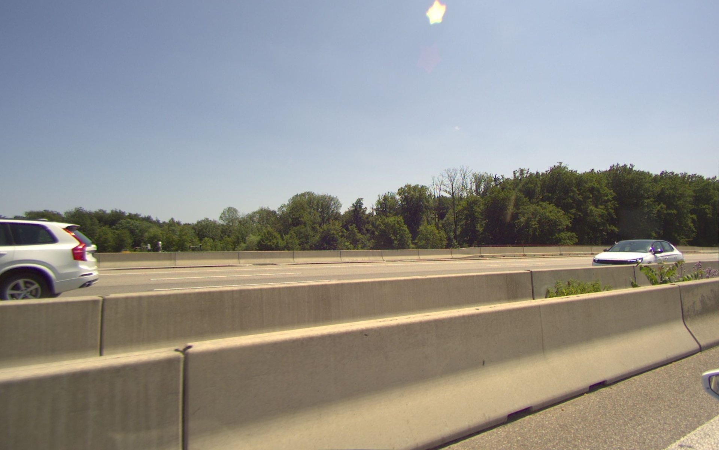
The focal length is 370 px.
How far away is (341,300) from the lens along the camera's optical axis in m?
4.42

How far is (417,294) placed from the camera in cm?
503

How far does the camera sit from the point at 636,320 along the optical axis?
14.3 feet

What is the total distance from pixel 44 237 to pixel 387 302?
287 inches

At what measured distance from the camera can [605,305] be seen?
13.2ft

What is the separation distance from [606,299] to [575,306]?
65 cm

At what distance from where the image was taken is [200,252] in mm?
8745

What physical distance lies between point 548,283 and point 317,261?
59.8 ft

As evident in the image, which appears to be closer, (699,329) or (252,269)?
(699,329)

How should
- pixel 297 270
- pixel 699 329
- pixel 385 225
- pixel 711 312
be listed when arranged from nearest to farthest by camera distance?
pixel 699 329 → pixel 711 312 → pixel 297 270 → pixel 385 225

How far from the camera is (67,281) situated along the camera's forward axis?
7.42m

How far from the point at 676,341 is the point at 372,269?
13.1 m

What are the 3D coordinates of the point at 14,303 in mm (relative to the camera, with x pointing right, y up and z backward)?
(-7059, -1482, -7484)

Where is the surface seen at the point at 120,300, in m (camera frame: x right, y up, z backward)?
(-5.35, -1.54, -8.14)

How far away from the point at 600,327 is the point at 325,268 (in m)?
14.3

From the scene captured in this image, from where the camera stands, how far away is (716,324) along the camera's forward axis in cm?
527

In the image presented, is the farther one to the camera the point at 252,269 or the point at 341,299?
the point at 252,269

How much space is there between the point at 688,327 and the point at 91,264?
1030 centimetres

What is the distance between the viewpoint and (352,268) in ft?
57.7

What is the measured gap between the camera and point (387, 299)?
478cm

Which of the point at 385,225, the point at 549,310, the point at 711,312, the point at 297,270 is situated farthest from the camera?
the point at 385,225

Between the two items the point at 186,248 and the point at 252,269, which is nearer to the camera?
the point at 186,248

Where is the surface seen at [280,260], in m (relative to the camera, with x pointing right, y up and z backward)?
(-5.22, -2.02, -23.60)
